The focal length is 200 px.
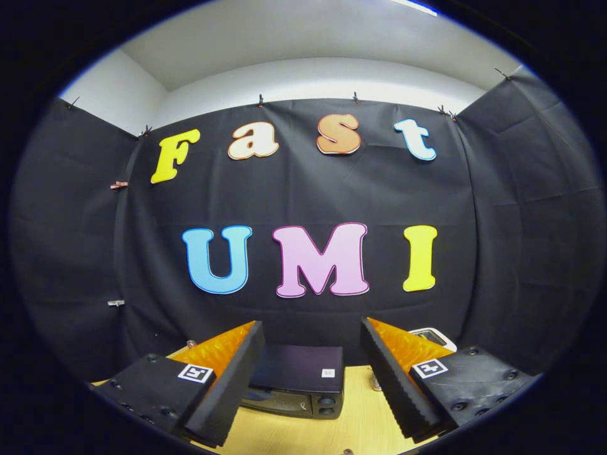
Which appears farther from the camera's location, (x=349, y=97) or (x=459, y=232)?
(x=349, y=97)

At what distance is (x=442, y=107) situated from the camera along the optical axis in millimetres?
911

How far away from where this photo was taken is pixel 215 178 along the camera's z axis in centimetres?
84.6

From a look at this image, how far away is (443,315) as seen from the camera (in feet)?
2.321

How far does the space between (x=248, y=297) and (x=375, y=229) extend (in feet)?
2.018

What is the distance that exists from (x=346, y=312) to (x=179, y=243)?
0.820m

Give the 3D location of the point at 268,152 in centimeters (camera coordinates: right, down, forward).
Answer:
(-16.1, -38.7, 85.3)

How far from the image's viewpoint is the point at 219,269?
0.802m

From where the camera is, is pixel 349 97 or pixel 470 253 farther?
pixel 349 97

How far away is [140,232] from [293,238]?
2.647ft

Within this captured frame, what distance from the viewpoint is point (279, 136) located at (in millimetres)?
863

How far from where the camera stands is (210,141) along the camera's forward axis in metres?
0.880

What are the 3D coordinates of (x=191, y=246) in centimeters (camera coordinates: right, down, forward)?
(-50.5, 9.7, 81.9)

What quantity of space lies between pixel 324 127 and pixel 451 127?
832mm

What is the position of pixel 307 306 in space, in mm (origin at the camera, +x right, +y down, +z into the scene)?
(14, 361, 760)

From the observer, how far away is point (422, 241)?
766 mm

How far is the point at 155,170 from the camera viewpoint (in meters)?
0.871

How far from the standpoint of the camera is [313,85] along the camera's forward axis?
3.243ft

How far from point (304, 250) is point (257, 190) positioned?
1.141 feet

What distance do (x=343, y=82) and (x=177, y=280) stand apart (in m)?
1.649
